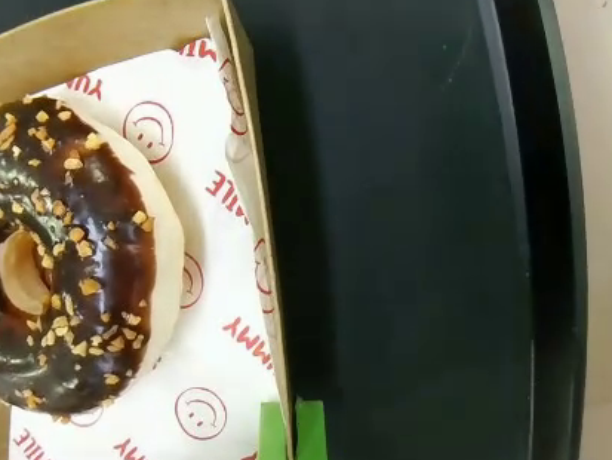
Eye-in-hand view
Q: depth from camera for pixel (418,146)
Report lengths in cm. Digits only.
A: 15.2
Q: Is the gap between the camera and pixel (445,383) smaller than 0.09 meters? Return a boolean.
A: False
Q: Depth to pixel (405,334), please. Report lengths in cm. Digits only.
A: 16.1
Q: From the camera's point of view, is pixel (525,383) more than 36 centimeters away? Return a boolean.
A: False
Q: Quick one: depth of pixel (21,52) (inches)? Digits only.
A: 5.0
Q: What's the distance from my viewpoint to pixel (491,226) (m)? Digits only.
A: 0.152
